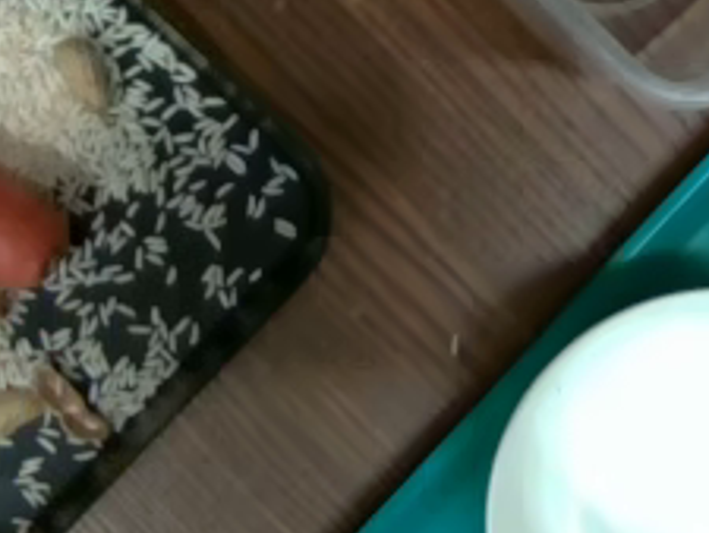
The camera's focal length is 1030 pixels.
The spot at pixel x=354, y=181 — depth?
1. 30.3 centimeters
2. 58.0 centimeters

1. 30.3 centimeters

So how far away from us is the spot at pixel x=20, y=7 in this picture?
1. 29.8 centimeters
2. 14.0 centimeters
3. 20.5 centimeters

1. 29.8 centimeters

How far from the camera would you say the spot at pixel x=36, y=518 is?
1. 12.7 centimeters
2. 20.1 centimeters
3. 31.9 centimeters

3. 31.9 centimeters

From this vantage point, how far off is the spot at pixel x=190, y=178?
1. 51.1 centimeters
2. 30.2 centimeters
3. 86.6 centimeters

2. 30.2 centimeters

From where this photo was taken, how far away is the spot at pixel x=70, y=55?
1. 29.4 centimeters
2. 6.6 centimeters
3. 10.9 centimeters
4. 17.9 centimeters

1. 29.4 centimeters

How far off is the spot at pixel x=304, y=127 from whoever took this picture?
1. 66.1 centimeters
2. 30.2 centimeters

2. 30.2 centimeters

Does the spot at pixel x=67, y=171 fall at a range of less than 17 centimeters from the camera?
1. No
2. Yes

1. No

